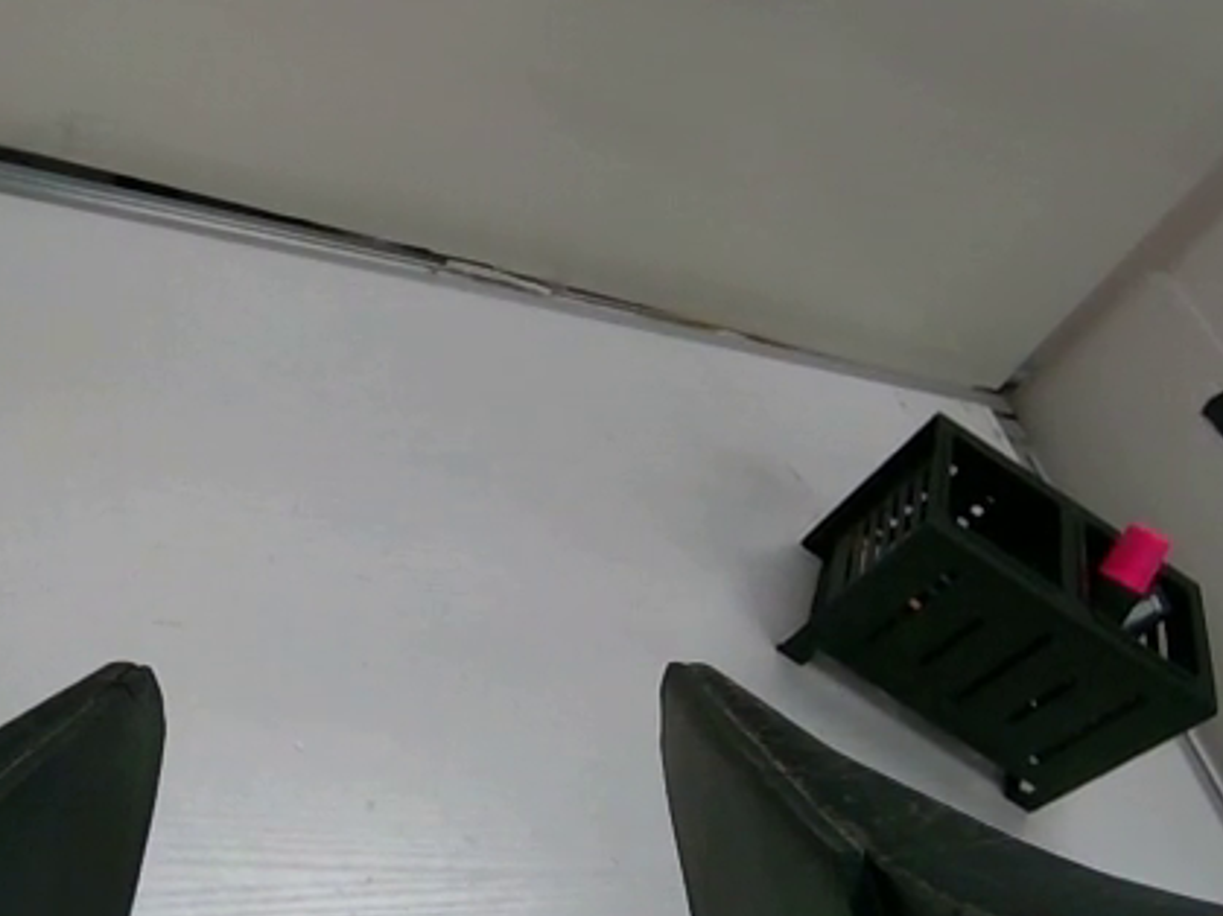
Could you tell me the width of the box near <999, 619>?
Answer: 5.8 in
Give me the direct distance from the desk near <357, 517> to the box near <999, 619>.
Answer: 13.4 in
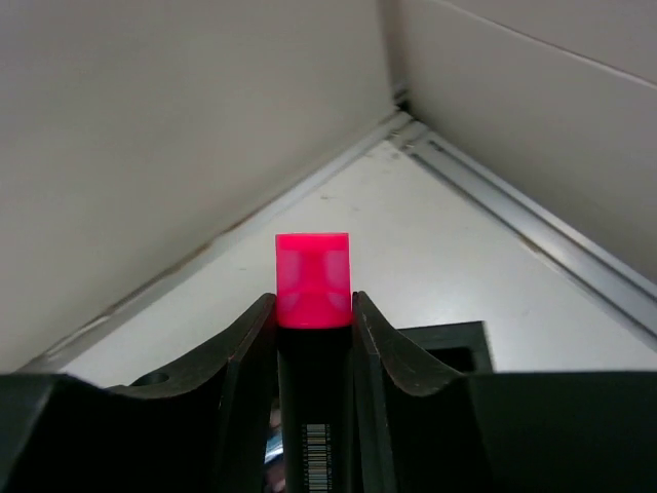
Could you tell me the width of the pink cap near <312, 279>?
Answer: 0.9 in
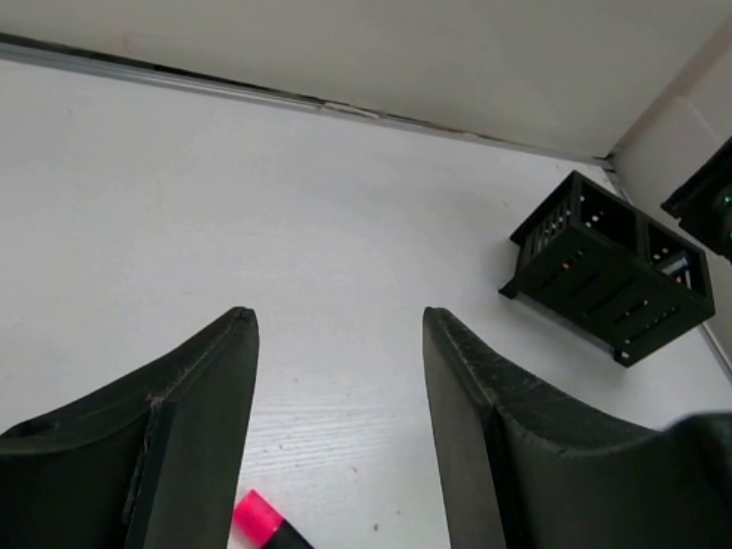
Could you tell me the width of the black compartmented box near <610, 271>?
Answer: 5.7 in
